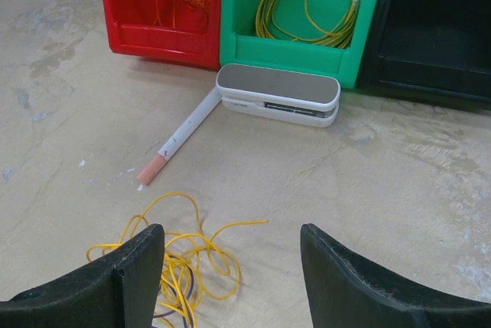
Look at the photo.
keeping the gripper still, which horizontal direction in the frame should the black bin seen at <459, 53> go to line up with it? left
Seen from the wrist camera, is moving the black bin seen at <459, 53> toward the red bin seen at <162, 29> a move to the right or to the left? left
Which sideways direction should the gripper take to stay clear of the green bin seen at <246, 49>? left
